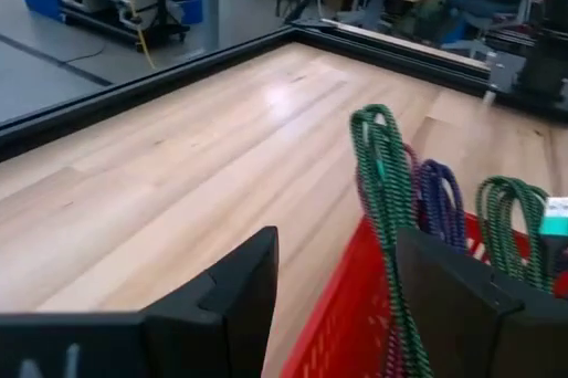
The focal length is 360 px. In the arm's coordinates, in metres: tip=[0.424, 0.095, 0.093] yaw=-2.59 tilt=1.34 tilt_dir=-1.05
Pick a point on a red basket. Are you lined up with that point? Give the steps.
Red basket: at (338, 305)
Where the gripper would land if lowered straight down: (318, 326)
Gap right in the picture ≈ 0.011 m
Gap up in the picture ≈ 0.018 m
Picture right, in the arm's axes = (cos(yaw), sin(yaw)) = (cos(-2.59), sin(-2.59)) = (-0.852, -0.524)
Picture up, in the arm's axes = (-sin(yaw), cos(yaw)) = (0.524, -0.852)
Move = gap right × picture right + gap up × picture up = 0.011 × (-0.852, -0.524) + 0.018 × (0.524, -0.852) = (0.000, -0.021) m
New position = tip + move = (0.424, 0.095) + (0.000, -0.021) = (0.424, 0.074) m
Length of the move = √(0.000² + (-0.021)²) = 0.021 m
Lined up (within 0.02 m)? 0.021 ≥ 0.02, so no
